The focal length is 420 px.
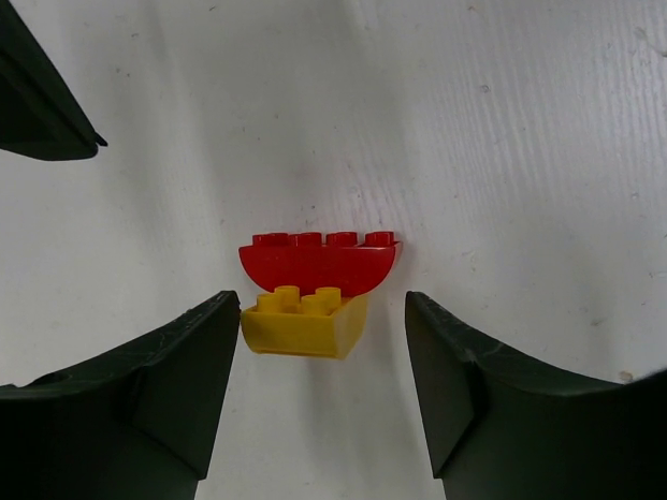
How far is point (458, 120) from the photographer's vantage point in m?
0.17

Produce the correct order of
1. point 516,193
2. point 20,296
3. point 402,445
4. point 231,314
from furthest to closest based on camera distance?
point 20,296, point 402,445, point 516,193, point 231,314

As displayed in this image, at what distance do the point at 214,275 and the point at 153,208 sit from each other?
47mm

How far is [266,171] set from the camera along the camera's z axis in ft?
0.65

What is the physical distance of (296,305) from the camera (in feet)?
0.47

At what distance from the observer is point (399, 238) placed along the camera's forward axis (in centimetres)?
18.5

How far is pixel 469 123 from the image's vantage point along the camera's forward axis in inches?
6.82

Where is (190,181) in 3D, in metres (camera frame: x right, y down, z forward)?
(-0.071, -0.034, 0.208)

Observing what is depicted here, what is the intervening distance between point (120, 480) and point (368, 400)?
137mm

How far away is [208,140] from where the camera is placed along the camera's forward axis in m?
0.20

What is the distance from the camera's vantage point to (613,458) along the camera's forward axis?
0.04m

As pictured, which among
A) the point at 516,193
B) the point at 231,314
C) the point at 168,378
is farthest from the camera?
the point at 516,193

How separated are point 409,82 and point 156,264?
0.499ft

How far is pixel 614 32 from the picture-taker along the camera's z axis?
0.16m

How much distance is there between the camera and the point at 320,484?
0.671ft

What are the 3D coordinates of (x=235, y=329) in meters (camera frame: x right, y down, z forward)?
(-0.035, 0.028, 0.148)

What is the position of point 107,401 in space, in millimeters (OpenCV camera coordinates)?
(-36, 25, 67)

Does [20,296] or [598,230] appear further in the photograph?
[20,296]

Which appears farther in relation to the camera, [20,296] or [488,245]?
[20,296]

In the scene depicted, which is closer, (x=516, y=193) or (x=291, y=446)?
(x=516, y=193)

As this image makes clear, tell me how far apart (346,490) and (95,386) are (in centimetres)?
16.9

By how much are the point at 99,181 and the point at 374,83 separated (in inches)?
5.96

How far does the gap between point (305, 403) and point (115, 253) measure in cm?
12.7
